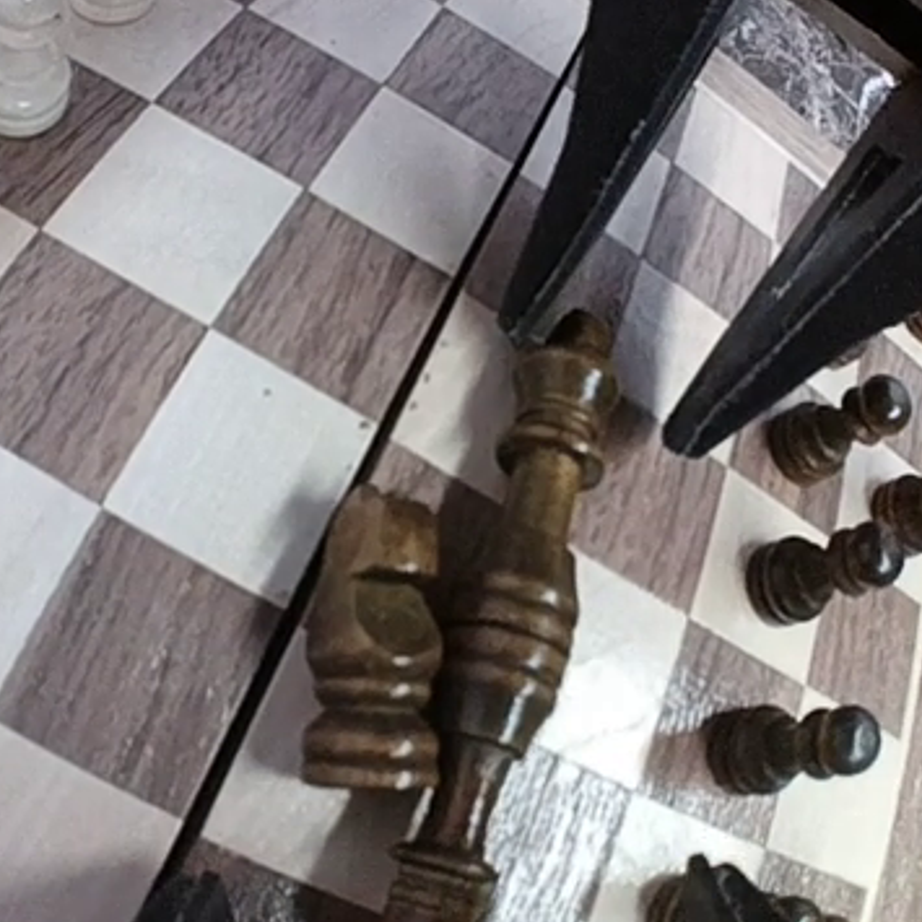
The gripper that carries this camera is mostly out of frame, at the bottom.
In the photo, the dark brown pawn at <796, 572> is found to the right of the gripper.
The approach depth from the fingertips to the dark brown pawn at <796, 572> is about two inches.
